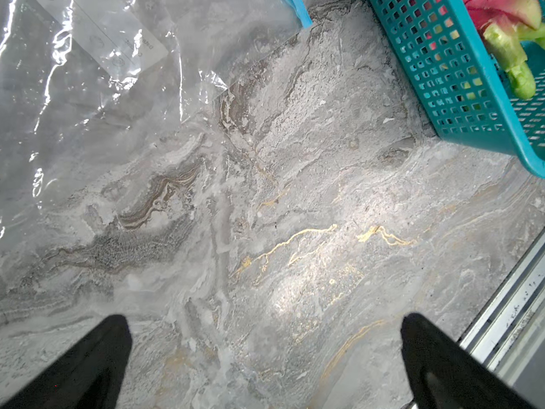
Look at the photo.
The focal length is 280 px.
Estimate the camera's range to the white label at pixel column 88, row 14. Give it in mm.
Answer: Estimated at 245 millimeters.
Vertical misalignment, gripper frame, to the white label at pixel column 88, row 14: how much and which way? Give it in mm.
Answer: 90 millimeters up.
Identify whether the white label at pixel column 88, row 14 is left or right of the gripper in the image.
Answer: left
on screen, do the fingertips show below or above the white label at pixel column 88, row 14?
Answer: In the image, the fingertips are below the white label at pixel column 88, row 14.
